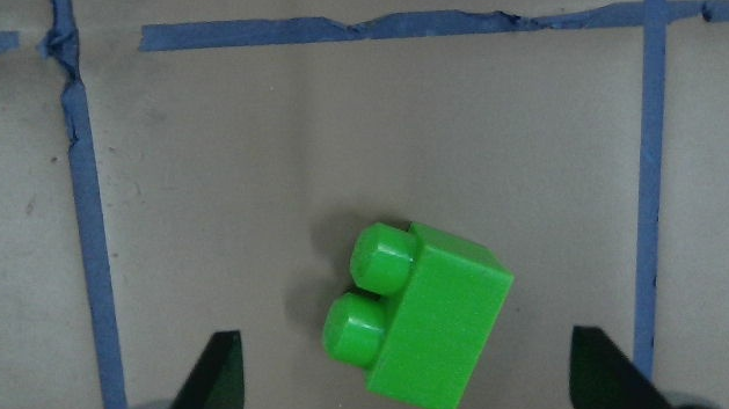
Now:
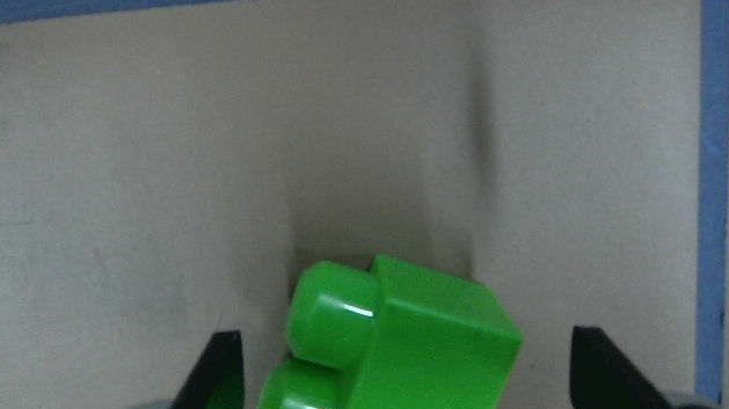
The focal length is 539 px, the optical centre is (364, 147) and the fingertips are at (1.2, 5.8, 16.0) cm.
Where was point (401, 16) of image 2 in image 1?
[438, 58]
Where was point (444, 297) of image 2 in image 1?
[462, 251]
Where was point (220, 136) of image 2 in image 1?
[309, 133]
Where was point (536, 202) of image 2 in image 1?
[525, 189]
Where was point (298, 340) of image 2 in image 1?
[360, 274]
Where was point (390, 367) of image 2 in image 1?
[424, 295]
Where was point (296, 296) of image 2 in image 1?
[358, 244]
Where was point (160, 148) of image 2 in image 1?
[267, 141]
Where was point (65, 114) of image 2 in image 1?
[204, 114]
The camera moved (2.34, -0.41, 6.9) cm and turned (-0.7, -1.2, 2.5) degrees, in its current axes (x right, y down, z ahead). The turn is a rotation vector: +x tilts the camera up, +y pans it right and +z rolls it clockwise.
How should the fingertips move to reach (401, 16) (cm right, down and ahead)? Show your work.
In image 1: (438, 58)
Lens distortion: small
With the camera's turn undone = (438, 58) rotated by (0.7, 1.2, -2.5) degrees = (446, 48)
Shift in x = 446 - 401 = 45 px
Pixels from centre = 446 - 364 = 82 px
Depth = (focal length · move right - pixels from centre · move ahead) / shift = (539 · 2.34 - 82 · 6.9) / 45 = (1261.26 - 565.8) / 45 = 695.46 / 45 = 15.5 cm
Right of the camera = (x - centre x) · depth / focal length = (401 - 364) · 15.5 / 539 = 1.1 cm
Down from the camera = (y - centre y) · depth / focal length = (16 - 147) · 15.5 / 539 = -3.8 cm
From the fingertips = (right, down, depth) - fingertips = (1.1, -3.8, 15.5) - (1.2, 5.8, 16.0) = (-0.1, -9.6, -0.5) cm
Is that point where the fingertips would close? no
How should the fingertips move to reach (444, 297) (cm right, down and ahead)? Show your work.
In image 1: (462, 251)
Lens distortion: small
With the camera's turn undone = (462, 251) rotated by (0.7, 1.2, -2.5) degrees = (478, 240)
Shift in y = 240 - 297 = -57 px
Pixels from centre = 240 - 147 = 93 px
Depth = (focal length · move down - pixels from centre · move ahead) / shift = (539 · (-0.41) - 93 · 6.9) / (-57) = (-220.99 - 641.7) / (-57) = -862.69 / (-57) = 15.1 cm
Right of the camera = (x - centre x) · depth / focal length = (444 - 364) · 15.1 / 539 = 2.2 cm
Down from the camera = (y - centre y) · depth / focal length = (297 - 147) · 15.1 / 539 = 4.2 cm
From the fingertips = (right, down, depth) - fingertips = (2.2, 4.2, 15.1) - (1.2, 5.8, 16.0) = (1.0, -1.6, -0.9) cm
Is that point where the fingertips would close? maybe
